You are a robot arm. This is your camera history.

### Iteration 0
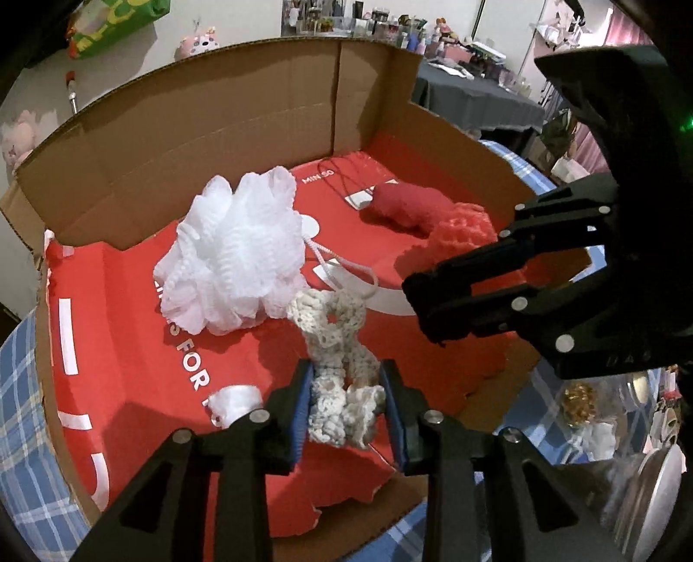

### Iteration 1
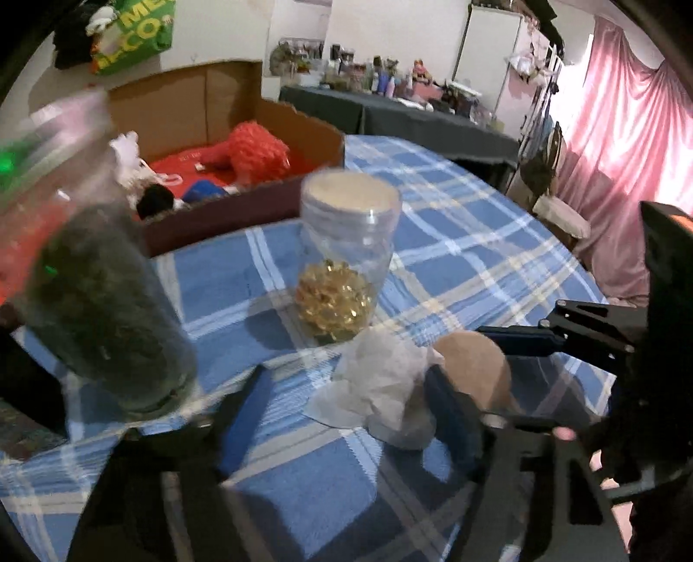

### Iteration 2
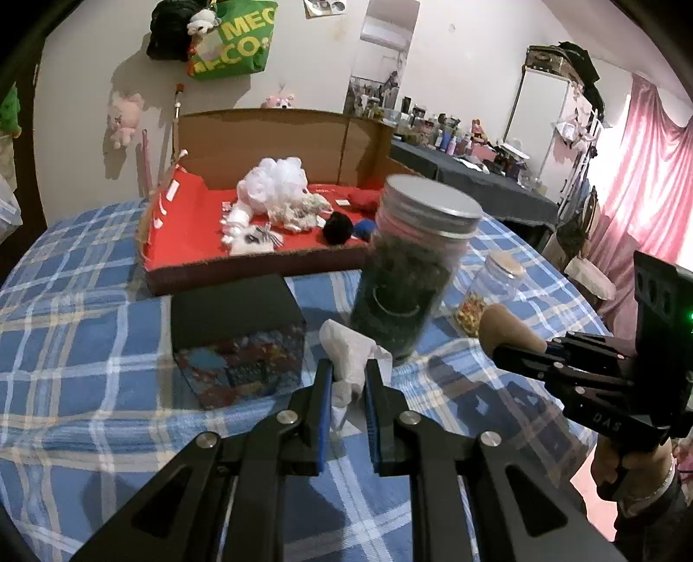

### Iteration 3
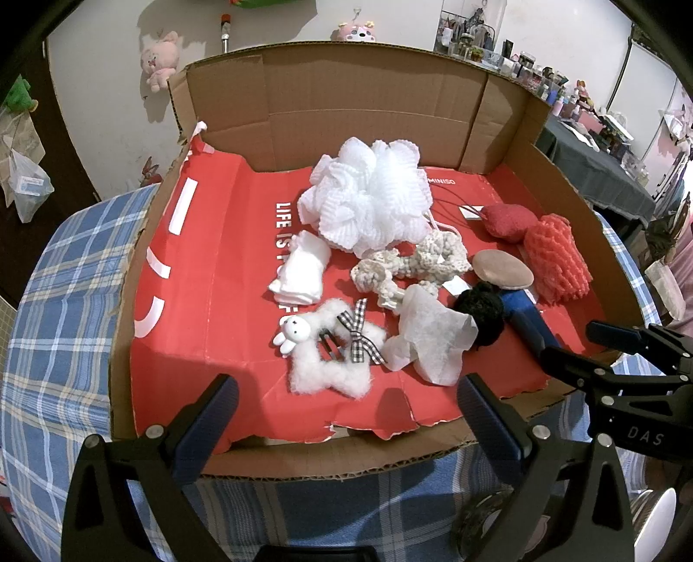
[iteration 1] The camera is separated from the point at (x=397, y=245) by 8.1 in.
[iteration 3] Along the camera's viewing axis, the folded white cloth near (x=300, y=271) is 6.6 in out.
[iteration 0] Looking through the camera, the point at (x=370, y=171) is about 10.2 in away.
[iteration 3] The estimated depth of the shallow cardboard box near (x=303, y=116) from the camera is 7.9 in.
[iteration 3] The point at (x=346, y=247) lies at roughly 6.3 in from the camera.
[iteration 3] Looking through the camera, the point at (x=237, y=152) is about 8.6 in away.
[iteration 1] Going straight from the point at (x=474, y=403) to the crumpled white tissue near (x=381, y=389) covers 1.6 in.
